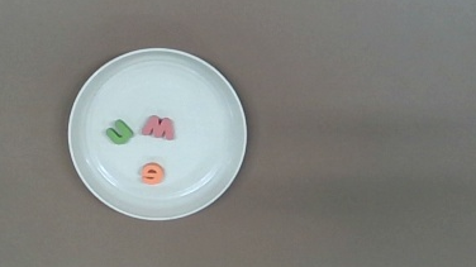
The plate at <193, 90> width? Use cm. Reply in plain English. The true width of the plate at <193, 90> is 20 centimeters.
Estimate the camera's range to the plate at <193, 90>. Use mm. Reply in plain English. The plate at <193, 90> sits 556 millimeters from the camera.
